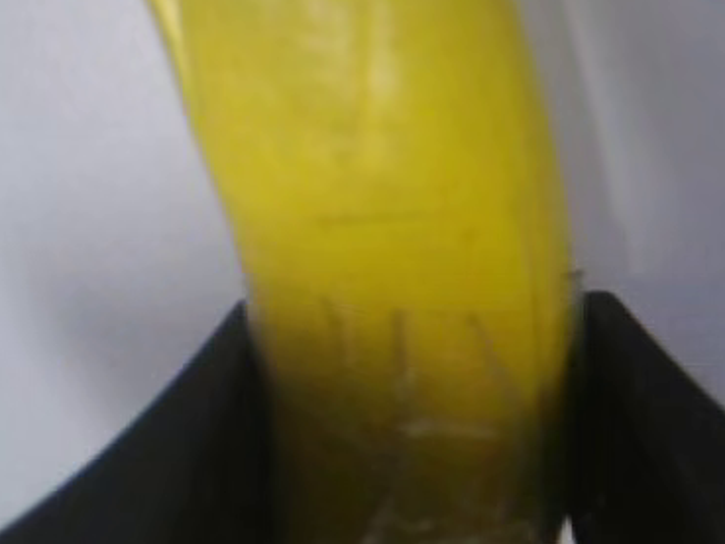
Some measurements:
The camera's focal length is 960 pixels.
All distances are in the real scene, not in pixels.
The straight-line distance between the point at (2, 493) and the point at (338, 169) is 96 millimetres.
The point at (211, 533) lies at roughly 87 millimetres from the camera.
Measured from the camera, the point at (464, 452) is 101 millimetres away.
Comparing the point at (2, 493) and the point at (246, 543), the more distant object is the point at (2, 493).
